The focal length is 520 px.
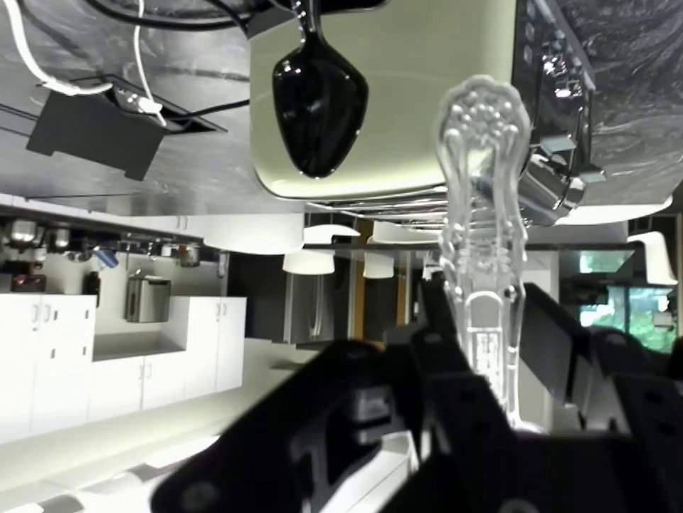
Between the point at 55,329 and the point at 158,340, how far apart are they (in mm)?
1149

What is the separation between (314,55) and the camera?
0.919 ft

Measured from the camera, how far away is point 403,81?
37.4 cm

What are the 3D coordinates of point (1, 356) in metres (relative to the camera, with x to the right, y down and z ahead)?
(-2.039, 0.605, 3.341)

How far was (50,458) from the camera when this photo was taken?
11.981 ft

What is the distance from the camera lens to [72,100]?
715 millimetres

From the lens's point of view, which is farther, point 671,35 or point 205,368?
point 205,368

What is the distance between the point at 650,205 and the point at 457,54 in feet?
3.92

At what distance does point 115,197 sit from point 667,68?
1440 millimetres

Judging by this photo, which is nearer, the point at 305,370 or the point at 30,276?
the point at 305,370

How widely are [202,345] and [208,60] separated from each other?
463.4 centimetres

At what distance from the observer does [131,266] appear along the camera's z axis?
14.766ft

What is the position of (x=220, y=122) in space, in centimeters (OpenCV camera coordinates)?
(-18.2, -20.4, 81.2)

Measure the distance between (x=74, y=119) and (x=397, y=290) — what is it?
483.1cm

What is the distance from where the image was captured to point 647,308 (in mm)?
5500

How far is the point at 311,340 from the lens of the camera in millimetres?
5513

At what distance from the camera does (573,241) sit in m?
2.52

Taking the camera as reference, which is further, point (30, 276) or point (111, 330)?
point (111, 330)

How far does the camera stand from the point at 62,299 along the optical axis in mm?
3701

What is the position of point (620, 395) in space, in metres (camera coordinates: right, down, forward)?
(0.052, 0.026, 0.093)

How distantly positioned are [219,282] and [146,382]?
1.25 meters

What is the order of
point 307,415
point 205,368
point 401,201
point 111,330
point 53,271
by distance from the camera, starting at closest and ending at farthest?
1. point 307,415
2. point 401,201
3. point 53,271
4. point 111,330
5. point 205,368

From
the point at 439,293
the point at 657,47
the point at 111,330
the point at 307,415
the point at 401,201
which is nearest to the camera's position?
the point at 307,415
